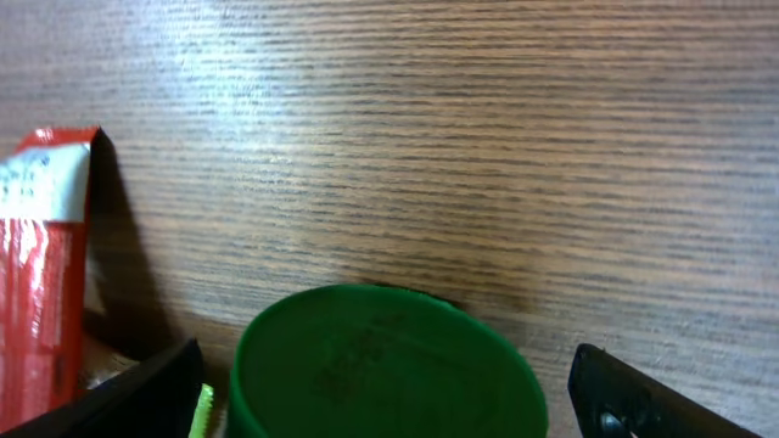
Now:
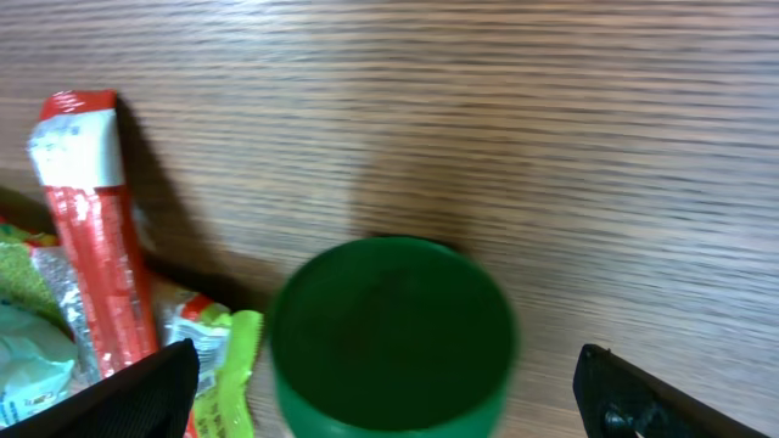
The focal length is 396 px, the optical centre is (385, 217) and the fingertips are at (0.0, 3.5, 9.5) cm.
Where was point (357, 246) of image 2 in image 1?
[342, 289]
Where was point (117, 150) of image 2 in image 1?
[84, 184]
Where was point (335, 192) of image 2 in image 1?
[314, 236]
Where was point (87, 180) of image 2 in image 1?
[40, 213]
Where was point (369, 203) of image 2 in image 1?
[351, 249]
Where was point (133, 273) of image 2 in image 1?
[66, 326]
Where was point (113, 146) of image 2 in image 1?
[81, 179]
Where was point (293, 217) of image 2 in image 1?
[265, 267]
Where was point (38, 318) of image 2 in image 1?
out of view
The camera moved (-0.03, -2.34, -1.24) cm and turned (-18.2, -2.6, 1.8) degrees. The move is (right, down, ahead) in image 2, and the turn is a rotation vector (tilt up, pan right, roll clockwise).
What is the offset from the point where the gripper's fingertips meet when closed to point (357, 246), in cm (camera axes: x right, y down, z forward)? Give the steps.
Same point in image 1: (342, 289)
Lens distortion: small
Corrected for the turn = (342, 289) rotated by (18.2, 2.6, -1.8) degrees = (361, 163)
Disparity in y = 163 - 246 = -83 px
Pixels from centre = 163 - 217 = -54 px
Depth = (focal length * move down - pixels from centre * move ahead) / disparity = (396 * (-2.34) - (-54) * (-1.24)) / (-83) = (-926.64 - 66.96) / (-83) = -993.6 / (-83) = 12.0 cm
Right of the camera = (x - centre x) * depth / focal length = (357 - 385) * 12.0 / 396 = -0.8 cm
Down from the camera = (y - centre y) * depth / focal length = (246 - 217) * 12.0 / 396 = 0.9 cm
Offset = (right, down, depth) - fingertips = (-0.8, 0.9, 12.0) - (0.0, 3.5, 9.5) = (-0.8, -2.6, 2.5) cm
Between the fingers? no
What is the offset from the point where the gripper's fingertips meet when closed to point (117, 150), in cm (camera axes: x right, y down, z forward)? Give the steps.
Same point in image 1: (84, 184)
Lens distortion: small
Corrected for the turn = (84, 184) rotated by (18.2, 2.6, -1.8) degrees = (87, 63)
Disparity in y = 63 - 150 = -87 px
Pixels from centre = 63 - 217 = -154 px
Depth = (focal length * move down - pixels from centre * move ahead) / disparity = (396 * (-2.34) - (-154) * (-1.24)) / (-87) = (-926.64 - 190.96) / (-87) = -1117.6 / (-87) = 12.8 cm
Right of the camera = (x - centre x) * depth / focal length = (117 - 385) * 12.8 / 396 = -8.7 cm
Down from the camera = (y - centre y) * depth / focal length = (150 - 217) * 12.8 / 396 = -2.2 cm
Offset = (right, down, depth) - fingertips = (-8.7, -2.2, 12.8) - (0.0, 3.5, 9.5) = (-8.7, -5.7, 3.3) cm
Between the fingers? no
